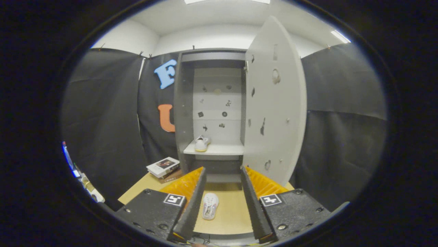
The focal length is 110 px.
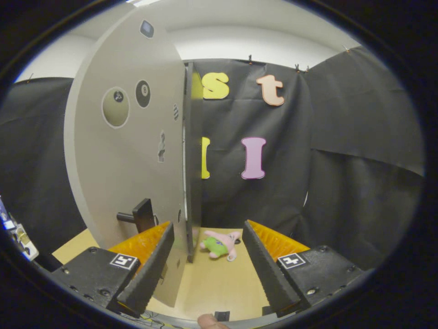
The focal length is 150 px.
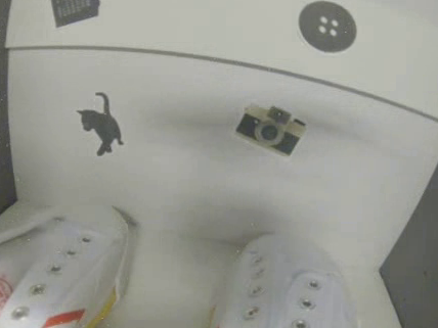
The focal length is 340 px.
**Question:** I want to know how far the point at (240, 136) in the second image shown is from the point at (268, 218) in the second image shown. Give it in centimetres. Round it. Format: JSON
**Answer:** {"estimate_cm": 65}

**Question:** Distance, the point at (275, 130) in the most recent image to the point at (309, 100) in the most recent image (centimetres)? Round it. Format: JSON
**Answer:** {"estimate_cm": 3}

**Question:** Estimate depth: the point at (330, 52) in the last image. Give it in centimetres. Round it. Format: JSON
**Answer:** {"estimate_cm": 19}

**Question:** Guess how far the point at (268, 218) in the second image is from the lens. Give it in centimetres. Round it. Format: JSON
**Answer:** {"estimate_cm": 94}

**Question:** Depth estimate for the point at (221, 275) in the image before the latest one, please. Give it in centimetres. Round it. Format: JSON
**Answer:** {"estimate_cm": 48}

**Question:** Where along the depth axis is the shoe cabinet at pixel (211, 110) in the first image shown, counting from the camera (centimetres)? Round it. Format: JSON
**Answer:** {"estimate_cm": 77}

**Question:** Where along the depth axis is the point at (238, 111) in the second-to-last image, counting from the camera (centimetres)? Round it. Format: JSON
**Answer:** {"estimate_cm": 85}

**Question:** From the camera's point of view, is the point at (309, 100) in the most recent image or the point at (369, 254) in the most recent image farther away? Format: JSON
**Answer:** {"estimate": "point at (369, 254) in the most recent image"}

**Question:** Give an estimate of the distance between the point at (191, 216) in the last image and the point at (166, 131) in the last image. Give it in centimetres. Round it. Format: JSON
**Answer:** {"estimate_cm": 8}

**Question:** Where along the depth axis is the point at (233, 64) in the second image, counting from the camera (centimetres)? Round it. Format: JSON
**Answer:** {"estimate_cm": 79}

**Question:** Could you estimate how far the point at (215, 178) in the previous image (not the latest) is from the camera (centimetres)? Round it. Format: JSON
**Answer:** {"estimate_cm": 91}

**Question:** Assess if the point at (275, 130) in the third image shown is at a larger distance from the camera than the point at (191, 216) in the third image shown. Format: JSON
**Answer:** {"estimate": false}

